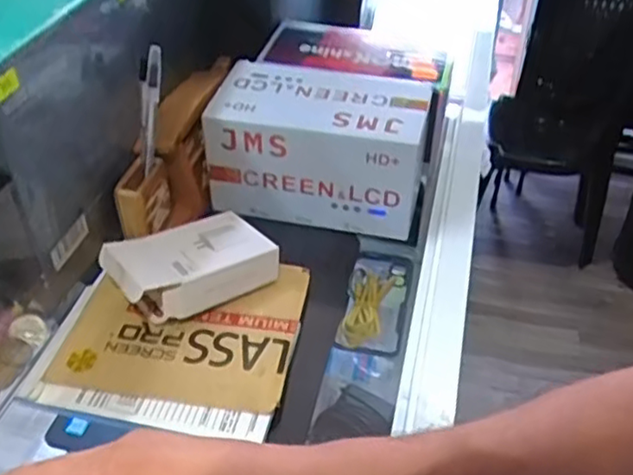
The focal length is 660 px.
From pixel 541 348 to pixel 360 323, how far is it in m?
1.239

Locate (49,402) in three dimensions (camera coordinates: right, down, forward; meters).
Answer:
(-0.169, 0.104, 0.417)

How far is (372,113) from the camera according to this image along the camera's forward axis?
51.7cm

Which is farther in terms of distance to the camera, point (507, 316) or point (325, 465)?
point (507, 316)

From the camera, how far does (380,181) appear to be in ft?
1.704

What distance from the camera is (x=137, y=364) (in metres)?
0.441

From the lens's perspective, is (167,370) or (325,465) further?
(167,370)

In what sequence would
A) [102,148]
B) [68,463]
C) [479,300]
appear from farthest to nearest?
[479,300] → [102,148] → [68,463]

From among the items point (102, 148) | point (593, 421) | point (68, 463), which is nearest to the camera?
point (68, 463)

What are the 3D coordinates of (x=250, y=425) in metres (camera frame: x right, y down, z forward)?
(-0.041, 0.116, 0.409)

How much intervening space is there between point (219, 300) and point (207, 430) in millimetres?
97

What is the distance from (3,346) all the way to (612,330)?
1.803 m

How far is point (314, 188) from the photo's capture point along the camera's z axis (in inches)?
21.13

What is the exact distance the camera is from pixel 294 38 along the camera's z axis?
608 mm

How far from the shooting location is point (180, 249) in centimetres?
47.2

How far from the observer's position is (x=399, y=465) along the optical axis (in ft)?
0.872

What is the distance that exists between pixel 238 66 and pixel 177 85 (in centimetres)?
7.3

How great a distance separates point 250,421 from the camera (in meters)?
0.410

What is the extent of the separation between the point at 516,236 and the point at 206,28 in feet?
5.815

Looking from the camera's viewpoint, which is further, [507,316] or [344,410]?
[507,316]

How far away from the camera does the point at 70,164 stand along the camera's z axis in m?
0.475

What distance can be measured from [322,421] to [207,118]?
12.68 inches

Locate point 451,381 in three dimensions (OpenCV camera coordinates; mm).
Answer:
(90, 96, 439)
